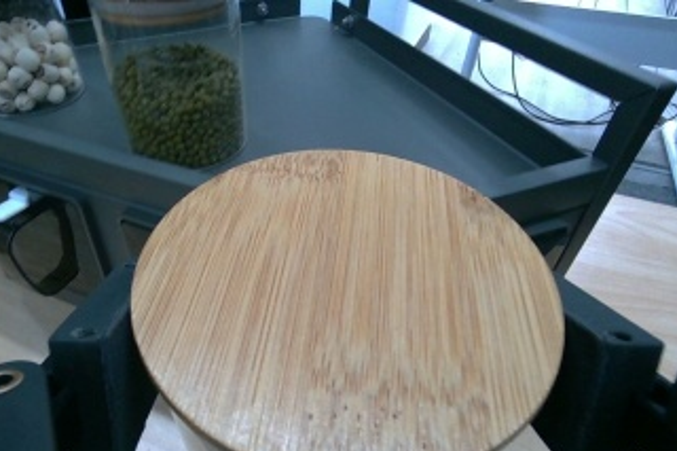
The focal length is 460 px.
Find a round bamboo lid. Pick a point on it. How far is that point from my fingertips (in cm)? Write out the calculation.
Where the fingertips would meet: pixel (320, 280), depth ≈ 11.2 cm
Round bamboo lid: pixel (345, 318), depth ≈ 7.0 cm
Forward = object depth - fingertip depth = 7.0 - 11.2 = -4.2 cm
Right of the fingertips ≈ 0.0 cm
Down from the fingertips ≈ 0.3 cm
Distance = sqrt(forward^2 + right^2 + down^2) = sqrt((-4.2)^2 + 0.0^2 + 0.3^2) = 4.2 cm
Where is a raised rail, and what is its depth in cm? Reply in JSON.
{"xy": [544, 47], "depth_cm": 21.4}
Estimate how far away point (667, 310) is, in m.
0.329
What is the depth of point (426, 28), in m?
2.161
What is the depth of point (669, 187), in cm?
143.7
